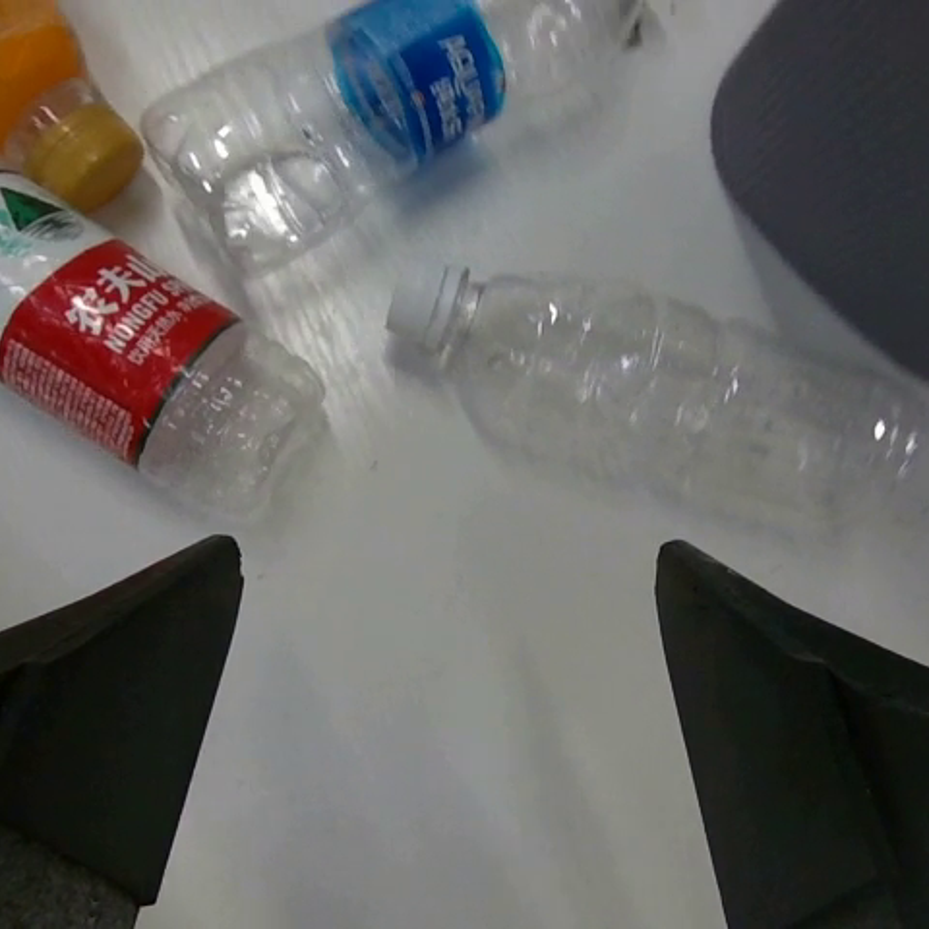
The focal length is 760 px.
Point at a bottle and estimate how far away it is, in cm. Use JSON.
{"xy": [51, 304], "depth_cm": 23.0}
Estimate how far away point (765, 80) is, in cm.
30.1
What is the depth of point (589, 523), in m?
0.317
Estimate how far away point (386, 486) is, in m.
0.304
